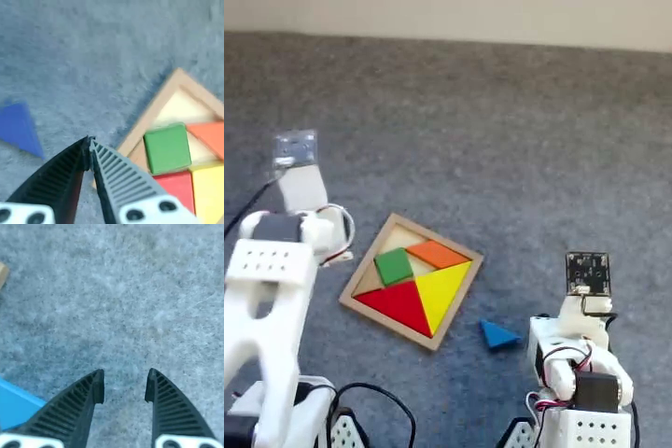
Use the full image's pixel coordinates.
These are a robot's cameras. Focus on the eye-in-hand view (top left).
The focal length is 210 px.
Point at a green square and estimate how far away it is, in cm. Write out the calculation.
Position in the image: (167, 147)
Edge pixels: (164, 127), (171, 171)
Apparent size = √((171 − 164)² + (171 − 127)²) = 45 px
True size ≈ 3.8 cm
Distance from the camera = focal length × true size / apparent size = 210 × 3.8 / 45 = 17.7 cm
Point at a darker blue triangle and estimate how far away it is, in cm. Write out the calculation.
Position in the image: (8, 126)
Edge pixels: (4, 141), (22, 102)
Apparent size = √((22 − 4)² + (141 − 102)²) = 43 px
True size ≈ 3.4 cm
Distance from the camera = focal length × true size / apparent size = 210 × 3.4 / 43 = 16.6 cm
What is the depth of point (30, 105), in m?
0.175
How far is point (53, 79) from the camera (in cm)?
17.4
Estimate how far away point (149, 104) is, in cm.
18.1
